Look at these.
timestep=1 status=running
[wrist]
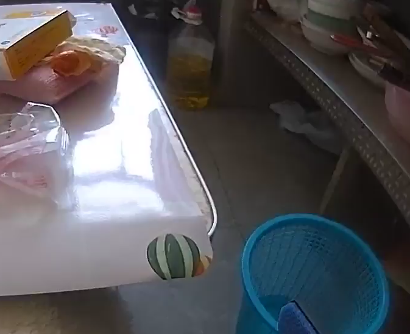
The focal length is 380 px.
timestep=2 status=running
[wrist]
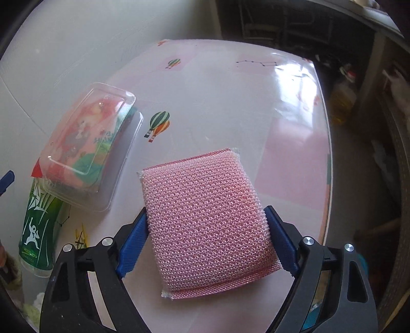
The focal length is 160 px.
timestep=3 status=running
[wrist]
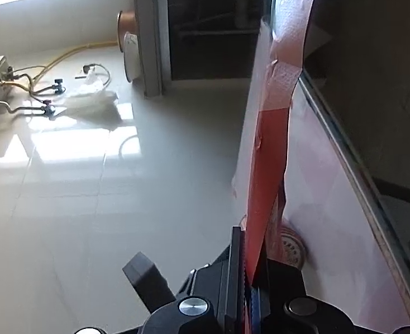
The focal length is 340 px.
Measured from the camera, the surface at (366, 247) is 7.0 inches away.
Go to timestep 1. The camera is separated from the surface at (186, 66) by 46.8 inches.
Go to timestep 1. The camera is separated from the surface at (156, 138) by 11.6 inches.
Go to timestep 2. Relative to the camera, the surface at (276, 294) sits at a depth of 2.6 inches.
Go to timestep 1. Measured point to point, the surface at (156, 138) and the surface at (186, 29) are 37.0 inches apart.
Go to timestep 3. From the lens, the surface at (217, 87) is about 53.2 inches away.
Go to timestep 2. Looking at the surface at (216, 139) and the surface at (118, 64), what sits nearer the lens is the surface at (216, 139).
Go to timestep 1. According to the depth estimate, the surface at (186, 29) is 44.8 inches from the camera.
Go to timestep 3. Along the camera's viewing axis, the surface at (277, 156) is 3.5 inches out.
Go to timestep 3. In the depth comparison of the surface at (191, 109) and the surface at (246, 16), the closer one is the surface at (191, 109).
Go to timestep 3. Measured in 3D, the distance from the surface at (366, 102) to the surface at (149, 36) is 30.4 inches.
